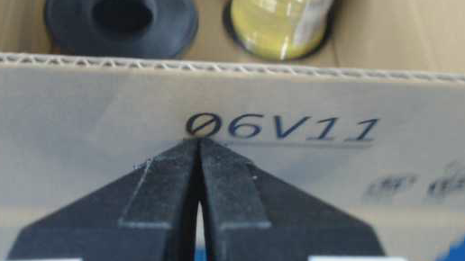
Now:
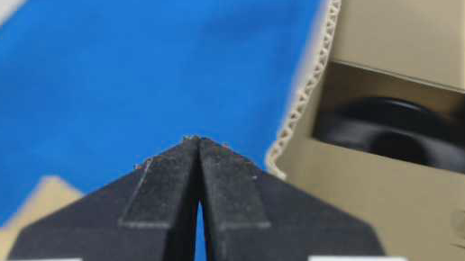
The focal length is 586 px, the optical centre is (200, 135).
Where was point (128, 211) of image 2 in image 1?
on the gripper
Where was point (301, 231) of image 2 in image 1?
on the gripper
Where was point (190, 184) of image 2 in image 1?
on the gripper
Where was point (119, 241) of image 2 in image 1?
on the gripper
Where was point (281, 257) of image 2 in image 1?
on the gripper
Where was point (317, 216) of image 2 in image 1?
on the gripper
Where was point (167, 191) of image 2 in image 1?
on the gripper
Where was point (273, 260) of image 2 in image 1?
on the gripper
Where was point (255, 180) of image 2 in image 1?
on the gripper
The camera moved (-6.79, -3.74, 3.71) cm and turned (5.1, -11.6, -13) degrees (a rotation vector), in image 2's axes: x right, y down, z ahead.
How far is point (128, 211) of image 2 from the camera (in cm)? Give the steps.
Same point in image 1: it moves with the camera, so can't triangulate
Depth by eye ≈ 10.4 cm
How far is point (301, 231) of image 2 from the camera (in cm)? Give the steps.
Same point in image 1: it moves with the camera, so can't triangulate
Depth by eye ≈ 9.5 cm
